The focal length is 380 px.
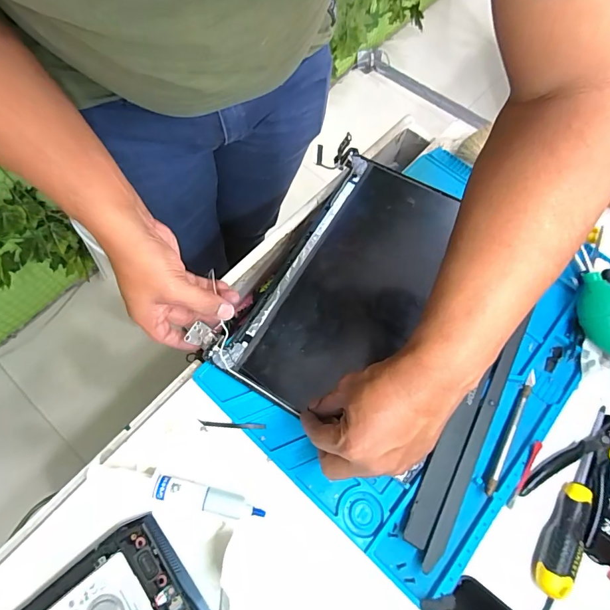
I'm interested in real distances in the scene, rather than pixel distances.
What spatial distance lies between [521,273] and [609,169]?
85 millimetres

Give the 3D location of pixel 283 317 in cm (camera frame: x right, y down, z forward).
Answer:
(-2.6, 1.5, 44.5)

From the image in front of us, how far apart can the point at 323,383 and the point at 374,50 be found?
1901mm

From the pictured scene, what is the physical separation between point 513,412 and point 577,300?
0.536 feet

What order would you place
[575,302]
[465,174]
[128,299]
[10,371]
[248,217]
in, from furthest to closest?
[10,371], [248,217], [465,174], [575,302], [128,299]

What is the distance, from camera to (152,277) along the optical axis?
34.4 cm

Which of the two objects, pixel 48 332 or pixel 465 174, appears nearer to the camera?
pixel 465 174

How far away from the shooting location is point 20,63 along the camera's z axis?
0.301 m

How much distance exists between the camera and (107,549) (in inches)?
13.32

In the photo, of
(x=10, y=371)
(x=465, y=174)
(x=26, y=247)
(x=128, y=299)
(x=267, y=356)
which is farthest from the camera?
(x=10, y=371)

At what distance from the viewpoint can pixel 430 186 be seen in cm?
55.7

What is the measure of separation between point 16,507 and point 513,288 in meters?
1.256

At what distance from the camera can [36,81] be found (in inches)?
12.17

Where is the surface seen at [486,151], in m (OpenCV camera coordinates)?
(0.146, -0.124, 0.317)

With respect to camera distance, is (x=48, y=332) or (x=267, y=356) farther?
(x=48, y=332)

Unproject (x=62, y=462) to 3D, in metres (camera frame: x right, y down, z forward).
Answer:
(-0.663, 0.429, 1.015)

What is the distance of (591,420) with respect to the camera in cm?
44.3

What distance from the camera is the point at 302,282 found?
0.464 meters

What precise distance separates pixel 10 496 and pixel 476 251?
1265 millimetres

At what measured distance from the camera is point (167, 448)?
0.387m

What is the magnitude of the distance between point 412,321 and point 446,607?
0.271 m

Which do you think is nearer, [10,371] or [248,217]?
[248,217]

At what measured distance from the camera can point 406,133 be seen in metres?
0.667
